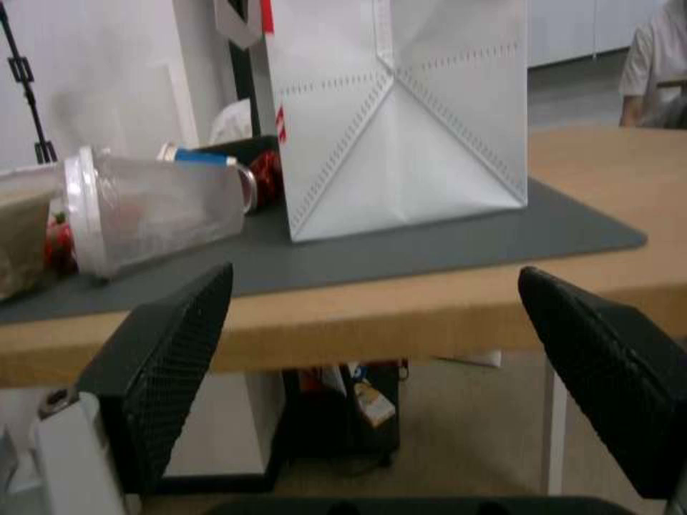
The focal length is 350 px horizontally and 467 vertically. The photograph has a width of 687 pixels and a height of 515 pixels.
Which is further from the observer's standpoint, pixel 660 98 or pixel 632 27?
pixel 632 27

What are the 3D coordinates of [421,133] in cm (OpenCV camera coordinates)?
(6.0, -7.5, 26.9)

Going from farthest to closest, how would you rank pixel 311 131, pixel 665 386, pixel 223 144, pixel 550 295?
pixel 223 144
pixel 311 131
pixel 550 295
pixel 665 386

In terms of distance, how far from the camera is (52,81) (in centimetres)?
87.0

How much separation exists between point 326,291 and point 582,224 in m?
0.16

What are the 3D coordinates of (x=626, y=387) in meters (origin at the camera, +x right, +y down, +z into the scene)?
(0.062, 0.020, 0.075)

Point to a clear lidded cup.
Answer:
[151, 207]

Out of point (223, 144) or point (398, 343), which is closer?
point (398, 343)

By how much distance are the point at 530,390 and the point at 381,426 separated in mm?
581

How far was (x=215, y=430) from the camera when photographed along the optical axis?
107.2 centimetres

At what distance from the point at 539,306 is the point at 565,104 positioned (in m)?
3.12

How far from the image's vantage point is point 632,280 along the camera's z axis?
14.6 centimetres

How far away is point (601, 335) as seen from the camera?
0.269ft

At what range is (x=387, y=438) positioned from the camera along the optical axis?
1.09 metres

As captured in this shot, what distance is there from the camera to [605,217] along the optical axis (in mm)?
211

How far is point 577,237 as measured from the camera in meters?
0.19

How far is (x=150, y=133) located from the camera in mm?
823

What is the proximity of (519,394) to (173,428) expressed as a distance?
1.40 m
